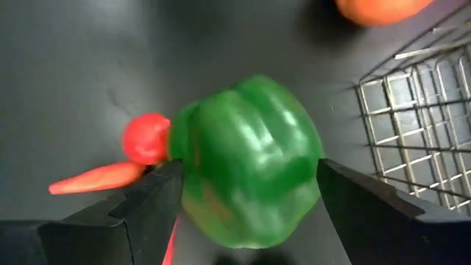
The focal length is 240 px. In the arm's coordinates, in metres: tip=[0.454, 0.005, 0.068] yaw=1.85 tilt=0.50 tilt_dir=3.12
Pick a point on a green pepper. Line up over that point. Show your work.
Green pepper: at (246, 142)
Going straight down, the gripper lands at: (257, 171)
Error right in the image ~ -0.007 m
Error up in the image ~ 0.012 m
Image right, in the arm's axes = (cos(yaw), sin(yaw)) = (cos(1.85), sin(1.85)) = (-0.276, 0.961)
Image up, in the arm's axes = (-sin(yaw), cos(yaw)) = (-0.961, -0.276)
Move = error right * image right + error up * image up = -0.007 * (-0.276, 0.961) + 0.012 * (-0.961, -0.276) = (-0.010, -0.010) m
Goal = tip + move = (0.454, 0.005) + (-0.010, -0.010) = (0.444, -0.005) m
Distance to move = sqrt((-0.010)**2 + (-0.010)**2) = 0.014 m
Lined up already (within 0.02 m)? 0.014 < 0.02, so yes
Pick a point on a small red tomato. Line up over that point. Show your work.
Small red tomato: at (146, 131)
Going straight down, the gripper lands at: (257, 171)
Error right in the image ~ -0.057 m
Error up in the image ~ 0.022 m
Image right, in the arm's axes = (cos(yaw), sin(yaw)) = (cos(1.85), sin(1.85)) = (-0.276, 0.961)
Image up, in the arm's axes = (-sin(yaw), cos(yaw)) = (-0.961, -0.276)
Move = error right * image right + error up * image up = -0.057 * (-0.276, 0.961) + 0.022 * (-0.961, -0.276) = (-0.005, -0.061) m
Goal = tip + move = (0.454, 0.005) + (-0.005, -0.061) = (0.449, -0.056) m
Distance to move = sqrt((-0.005)**2 + (-0.061)**2) = 0.061 m
Lined up already (within 0.02 m)? 0.061 >= 0.02, so no
